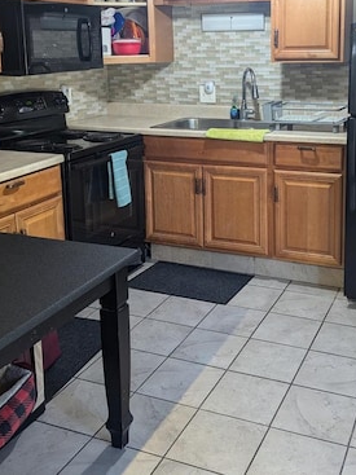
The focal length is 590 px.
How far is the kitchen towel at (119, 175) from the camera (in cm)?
346.0
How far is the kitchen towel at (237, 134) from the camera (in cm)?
344.5
